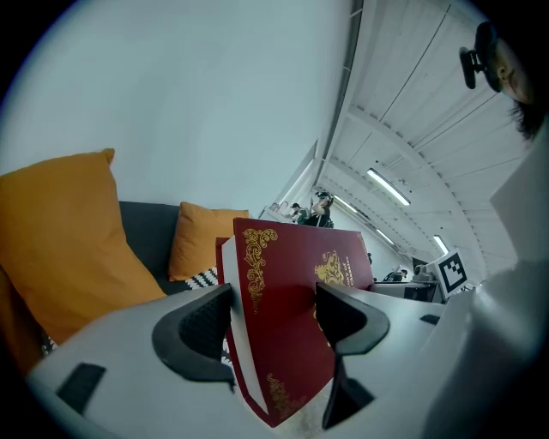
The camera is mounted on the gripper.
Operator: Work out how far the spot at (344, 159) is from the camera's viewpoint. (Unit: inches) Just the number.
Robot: 114.3
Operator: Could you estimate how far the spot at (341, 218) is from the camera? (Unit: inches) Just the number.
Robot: 184.3
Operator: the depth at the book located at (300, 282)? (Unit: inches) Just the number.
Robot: 4.3
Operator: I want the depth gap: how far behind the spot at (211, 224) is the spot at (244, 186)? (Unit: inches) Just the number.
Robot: 17.4
